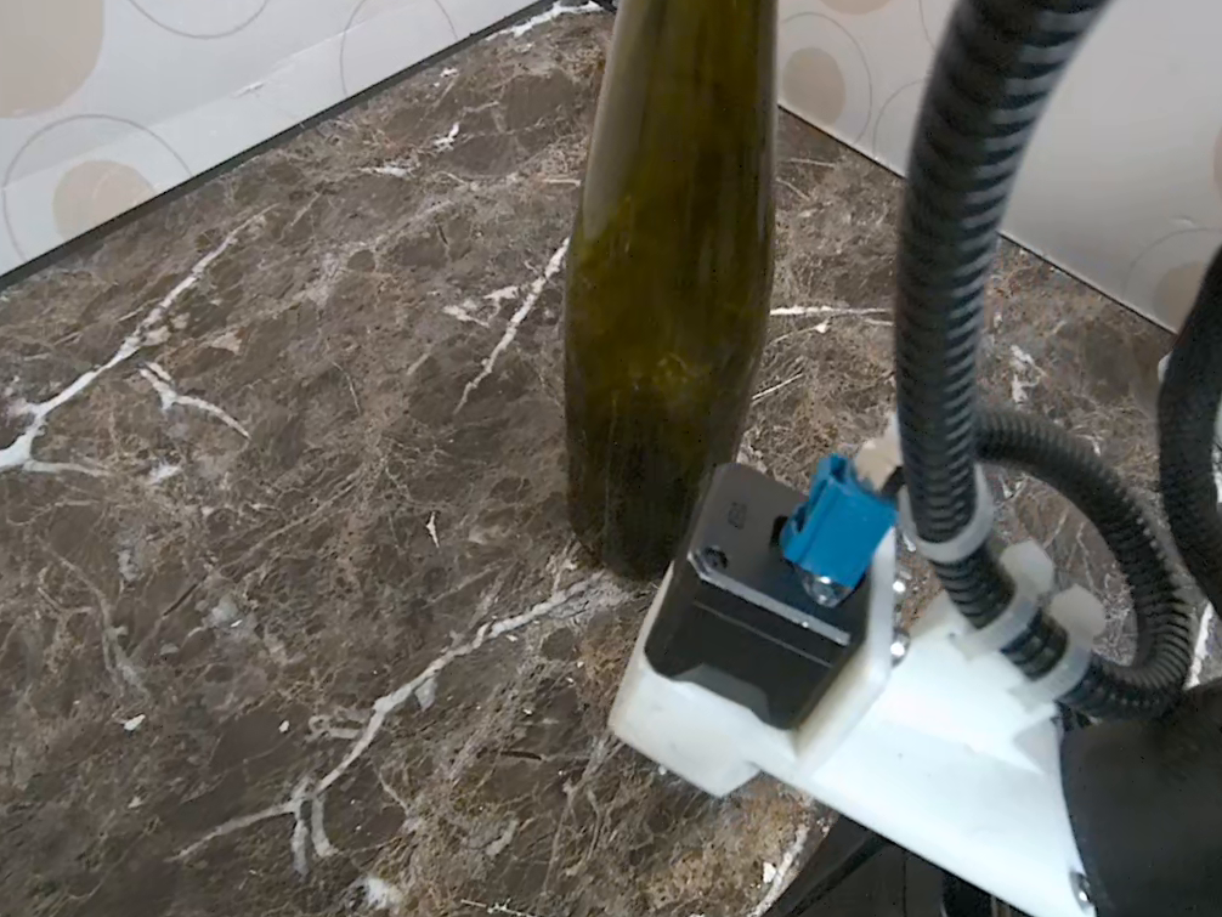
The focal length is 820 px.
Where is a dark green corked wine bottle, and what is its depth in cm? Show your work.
Pixel: (672, 239)
Edge pixels: (584, 179), (771, 194)
Apparent size = sqrt((771 - 584)^2 + (194 - 179)^2) = 188 px
Actual size: about 5.8 cm
Distance = focal length * actual size / apparent size = 820 * 5.8 / 188 = 25.3 cm
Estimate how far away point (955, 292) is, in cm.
8.7
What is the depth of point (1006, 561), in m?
0.14
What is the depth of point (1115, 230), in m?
0.59
